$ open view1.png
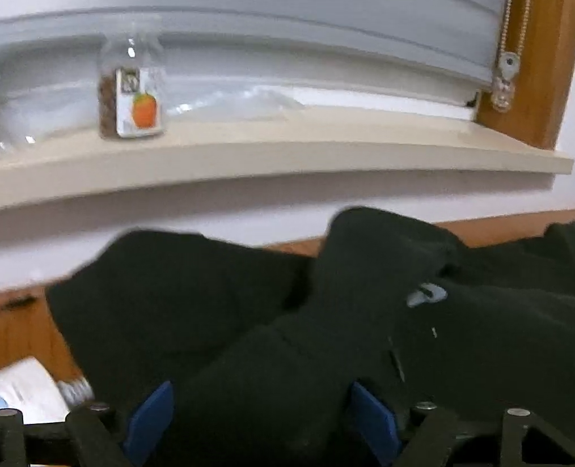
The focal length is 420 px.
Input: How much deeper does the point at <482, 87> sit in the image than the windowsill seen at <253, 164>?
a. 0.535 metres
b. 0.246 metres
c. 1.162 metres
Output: b
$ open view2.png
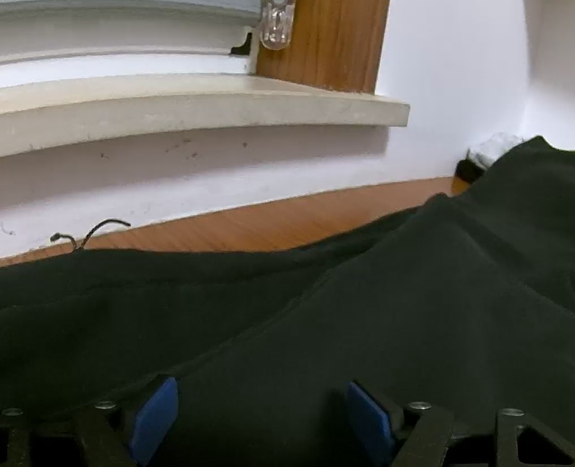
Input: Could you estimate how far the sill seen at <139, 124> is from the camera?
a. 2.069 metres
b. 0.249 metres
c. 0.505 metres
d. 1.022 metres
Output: b
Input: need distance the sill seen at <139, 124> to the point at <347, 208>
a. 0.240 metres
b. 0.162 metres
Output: a
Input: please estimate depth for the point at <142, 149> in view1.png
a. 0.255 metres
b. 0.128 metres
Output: a
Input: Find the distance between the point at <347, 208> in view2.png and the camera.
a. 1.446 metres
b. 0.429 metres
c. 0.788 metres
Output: b
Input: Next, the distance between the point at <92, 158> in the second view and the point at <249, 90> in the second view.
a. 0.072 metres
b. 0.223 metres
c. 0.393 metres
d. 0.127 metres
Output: d
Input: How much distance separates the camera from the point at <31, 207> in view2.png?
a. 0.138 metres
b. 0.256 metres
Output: b
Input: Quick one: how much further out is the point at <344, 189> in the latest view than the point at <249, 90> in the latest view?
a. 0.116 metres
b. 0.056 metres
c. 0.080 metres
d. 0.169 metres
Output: d
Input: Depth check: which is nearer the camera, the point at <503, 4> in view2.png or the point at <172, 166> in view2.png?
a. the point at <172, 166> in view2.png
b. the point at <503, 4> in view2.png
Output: a
